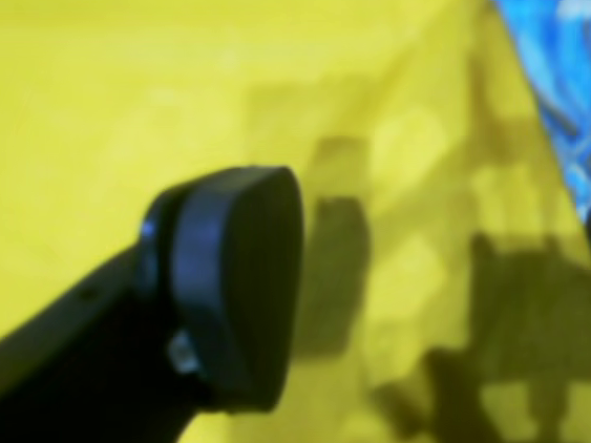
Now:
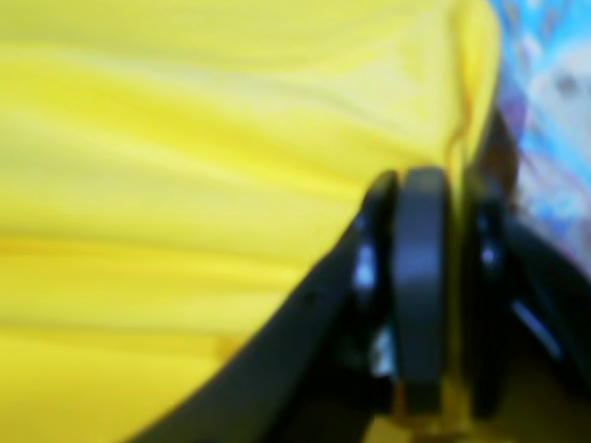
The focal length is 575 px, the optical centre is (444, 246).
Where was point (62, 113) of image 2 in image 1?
hidden
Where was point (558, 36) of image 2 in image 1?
out of view
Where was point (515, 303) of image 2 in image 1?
on the gripper
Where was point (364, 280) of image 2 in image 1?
on the gripper
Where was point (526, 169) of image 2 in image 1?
out of view
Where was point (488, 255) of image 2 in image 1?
on the gripper
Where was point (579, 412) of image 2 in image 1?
on the gripper
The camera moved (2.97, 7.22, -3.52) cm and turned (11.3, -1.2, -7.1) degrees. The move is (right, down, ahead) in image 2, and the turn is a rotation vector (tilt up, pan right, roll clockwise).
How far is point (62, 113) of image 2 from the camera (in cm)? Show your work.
In image 1: hidden, so can't triangulate
Depth ≈ 15.5 cm
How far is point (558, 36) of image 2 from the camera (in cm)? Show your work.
In image 1: out of view, so can't triangulate
Depth ≈ 20.6 cm
